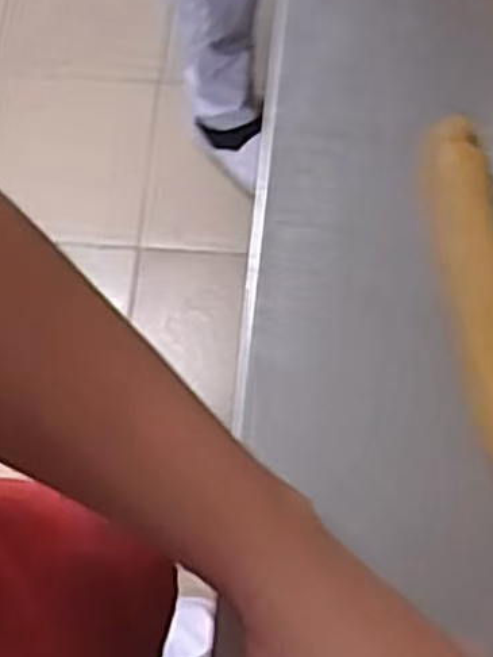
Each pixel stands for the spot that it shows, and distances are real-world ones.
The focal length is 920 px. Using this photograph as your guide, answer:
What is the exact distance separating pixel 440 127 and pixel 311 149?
0.077 meters

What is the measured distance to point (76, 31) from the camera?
167.6cm

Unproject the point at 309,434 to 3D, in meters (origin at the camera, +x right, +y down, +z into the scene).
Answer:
(0.035, 0.058, 0.500)

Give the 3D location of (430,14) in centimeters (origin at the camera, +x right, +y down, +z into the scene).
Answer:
(11.3, -19.2, 56.3)

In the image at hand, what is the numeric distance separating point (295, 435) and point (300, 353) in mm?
47

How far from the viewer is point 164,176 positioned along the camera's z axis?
154.4 centimetres

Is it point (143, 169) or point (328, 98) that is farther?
point (143, 169)

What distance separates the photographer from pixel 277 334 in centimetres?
51.7

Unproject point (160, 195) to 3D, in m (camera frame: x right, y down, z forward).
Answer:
(-0.140, -0.218, 1.526)

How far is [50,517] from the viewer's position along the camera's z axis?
1.684 feet

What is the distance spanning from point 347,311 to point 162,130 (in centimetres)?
111.9

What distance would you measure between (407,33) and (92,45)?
1192 mm

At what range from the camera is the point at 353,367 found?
20.01 inches

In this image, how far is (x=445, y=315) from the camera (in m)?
0.507

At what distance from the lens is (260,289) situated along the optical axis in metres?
0.525

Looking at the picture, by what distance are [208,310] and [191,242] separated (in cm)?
15.5

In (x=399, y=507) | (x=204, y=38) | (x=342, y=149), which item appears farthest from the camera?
(x=204, y=38)

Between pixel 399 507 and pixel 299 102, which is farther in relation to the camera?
pixel 299 102

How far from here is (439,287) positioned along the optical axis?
509 mm

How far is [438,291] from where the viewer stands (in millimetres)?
509

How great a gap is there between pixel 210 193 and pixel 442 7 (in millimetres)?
946

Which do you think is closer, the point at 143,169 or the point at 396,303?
the point at 396,303

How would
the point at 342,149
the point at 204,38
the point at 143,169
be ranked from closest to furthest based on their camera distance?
the point at 342,149 → the point at 204,38 → the point at 143,169
